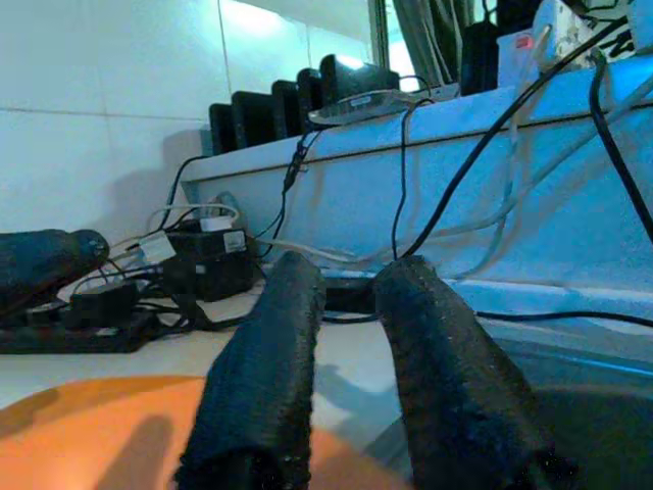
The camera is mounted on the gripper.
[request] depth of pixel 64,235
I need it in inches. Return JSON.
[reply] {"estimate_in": 6}
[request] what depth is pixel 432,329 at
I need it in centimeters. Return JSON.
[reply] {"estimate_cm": 7}
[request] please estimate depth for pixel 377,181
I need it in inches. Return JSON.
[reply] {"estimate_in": 20}
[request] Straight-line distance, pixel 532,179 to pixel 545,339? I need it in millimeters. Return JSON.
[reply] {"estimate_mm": 147}
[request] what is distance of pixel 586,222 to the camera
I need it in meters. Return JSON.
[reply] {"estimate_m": 0.38}
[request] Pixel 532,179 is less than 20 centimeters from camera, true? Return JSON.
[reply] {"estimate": false}
